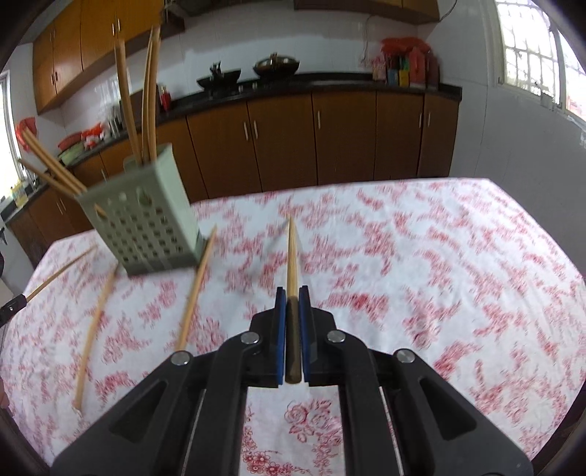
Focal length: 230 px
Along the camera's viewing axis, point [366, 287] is 21.6 cm out.
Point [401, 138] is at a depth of 129.2 cm.
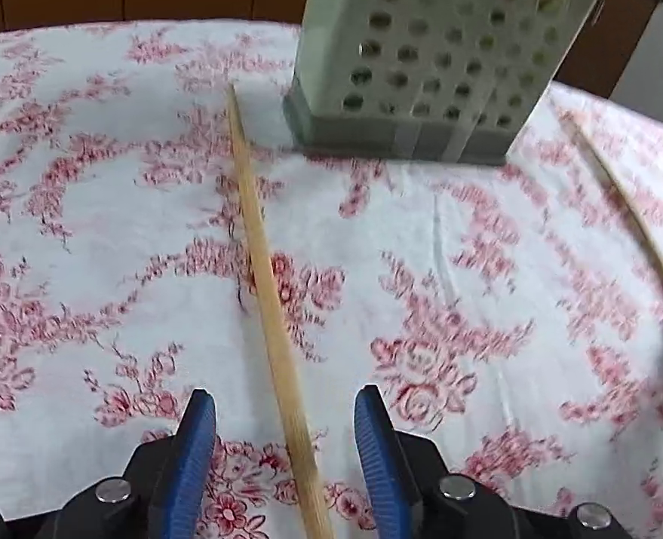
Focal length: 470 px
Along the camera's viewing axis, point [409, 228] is 19.9 cm out.
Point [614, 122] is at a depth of 38.5 cm.
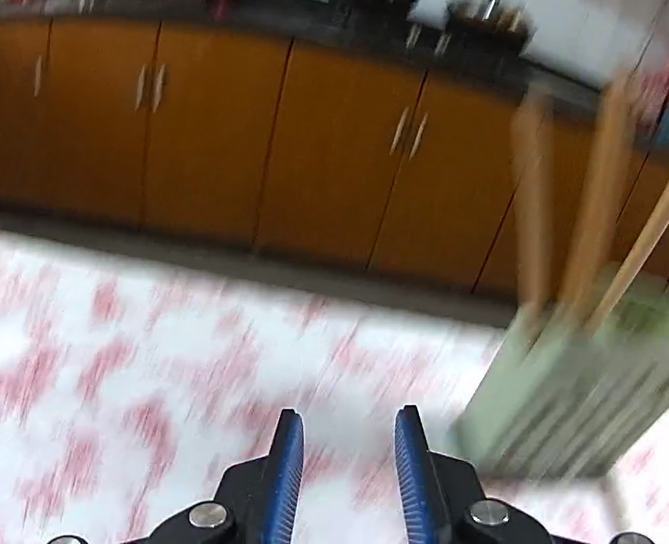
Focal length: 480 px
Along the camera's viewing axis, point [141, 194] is 142.5 cm out.
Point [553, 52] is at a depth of 164.1 cm.
